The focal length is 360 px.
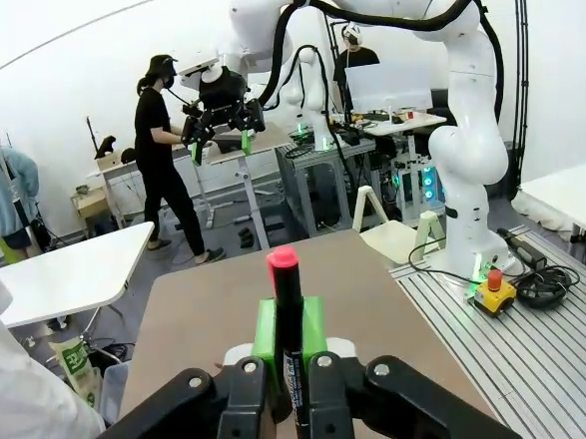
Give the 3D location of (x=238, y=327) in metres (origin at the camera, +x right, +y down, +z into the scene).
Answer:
(-0.116, 0.228, 0.735)

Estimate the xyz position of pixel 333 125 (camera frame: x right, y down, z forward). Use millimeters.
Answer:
(326, -751, 2806)

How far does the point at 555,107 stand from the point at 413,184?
1326mm

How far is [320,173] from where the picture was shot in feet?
9.80

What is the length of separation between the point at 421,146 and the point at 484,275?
2525 mm

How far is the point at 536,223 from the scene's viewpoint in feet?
7.34

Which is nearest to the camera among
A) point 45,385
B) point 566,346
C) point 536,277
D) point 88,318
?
point 45,385

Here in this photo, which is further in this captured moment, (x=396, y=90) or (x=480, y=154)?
(x=396, y=90)

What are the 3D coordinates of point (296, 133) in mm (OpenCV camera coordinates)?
(35, -733, 3016)

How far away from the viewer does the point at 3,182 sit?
1.99 meters

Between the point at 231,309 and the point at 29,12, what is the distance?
481.0cm

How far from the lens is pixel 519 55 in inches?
95.07

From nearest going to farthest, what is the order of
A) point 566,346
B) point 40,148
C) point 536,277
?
point 566,346, point 536,277, point 40,148

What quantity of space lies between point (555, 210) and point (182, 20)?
4.08 meters

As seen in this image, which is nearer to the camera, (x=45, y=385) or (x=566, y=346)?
(x=45, y=385)

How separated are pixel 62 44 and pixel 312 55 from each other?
10.852ft

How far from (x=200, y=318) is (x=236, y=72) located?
537 millimetres

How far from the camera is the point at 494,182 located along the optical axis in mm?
733

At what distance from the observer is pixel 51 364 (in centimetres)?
188.1

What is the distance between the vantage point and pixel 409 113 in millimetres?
2559

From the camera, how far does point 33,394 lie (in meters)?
0.47

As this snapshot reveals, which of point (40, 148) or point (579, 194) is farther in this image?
point (40, 148)

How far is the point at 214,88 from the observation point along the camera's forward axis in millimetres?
601
